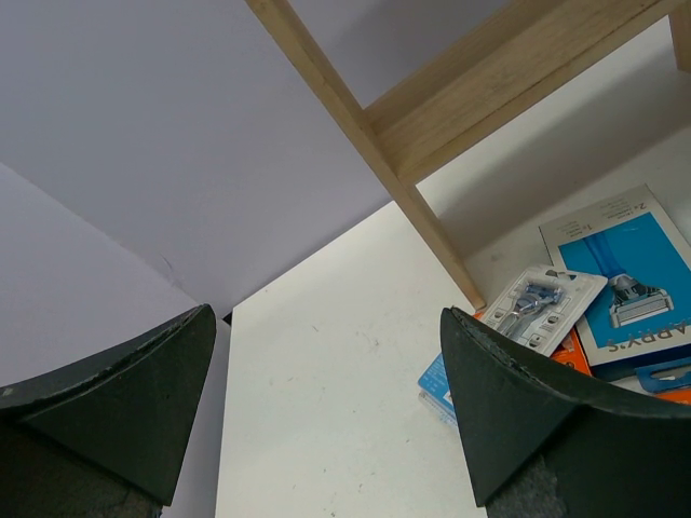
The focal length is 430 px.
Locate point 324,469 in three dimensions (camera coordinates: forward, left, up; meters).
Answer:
(0.500, 0.022, -0.244)

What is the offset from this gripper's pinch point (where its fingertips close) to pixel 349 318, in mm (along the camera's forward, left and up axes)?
(493, -14, -66)

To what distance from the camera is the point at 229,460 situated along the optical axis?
0.604m

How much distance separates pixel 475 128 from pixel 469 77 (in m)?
0.095

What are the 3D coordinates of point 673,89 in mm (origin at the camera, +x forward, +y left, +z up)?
(545, -428, 227)

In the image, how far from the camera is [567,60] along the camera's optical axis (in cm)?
34.7

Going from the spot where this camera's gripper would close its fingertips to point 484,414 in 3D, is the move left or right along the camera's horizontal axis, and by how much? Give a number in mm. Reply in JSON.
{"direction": "right", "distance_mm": 40}

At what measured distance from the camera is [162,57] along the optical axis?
0.582 m

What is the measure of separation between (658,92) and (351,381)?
55.8 centimetres

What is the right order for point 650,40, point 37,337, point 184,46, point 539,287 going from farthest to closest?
1. point 650,40
2. point 184,46
3. point 37,337
4. point 539,287

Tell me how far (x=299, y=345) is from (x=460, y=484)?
1.099 ft

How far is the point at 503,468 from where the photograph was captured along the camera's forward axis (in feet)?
0.298

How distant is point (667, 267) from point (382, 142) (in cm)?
29.2

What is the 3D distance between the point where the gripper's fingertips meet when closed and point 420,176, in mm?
273

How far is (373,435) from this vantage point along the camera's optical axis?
490 mm

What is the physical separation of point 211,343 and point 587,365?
336mm

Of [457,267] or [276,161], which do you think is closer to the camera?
[457,267]

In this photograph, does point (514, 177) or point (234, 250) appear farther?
point (234, 250)

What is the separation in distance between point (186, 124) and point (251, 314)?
36.1cm

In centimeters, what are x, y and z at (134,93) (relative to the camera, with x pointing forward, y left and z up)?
(60.4, 30.0, 24.5)

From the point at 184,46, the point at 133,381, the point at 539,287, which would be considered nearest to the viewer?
the point at 133,381

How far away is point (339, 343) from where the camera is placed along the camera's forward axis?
620mm

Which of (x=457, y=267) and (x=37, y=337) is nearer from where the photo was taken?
(x=457, y=267)

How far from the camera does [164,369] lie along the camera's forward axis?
0.353ft

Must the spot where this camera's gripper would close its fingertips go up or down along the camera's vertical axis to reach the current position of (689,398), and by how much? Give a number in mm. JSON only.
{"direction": "down", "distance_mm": 84}

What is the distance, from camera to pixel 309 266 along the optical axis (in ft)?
2.626

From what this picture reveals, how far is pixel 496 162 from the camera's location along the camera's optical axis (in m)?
0.665
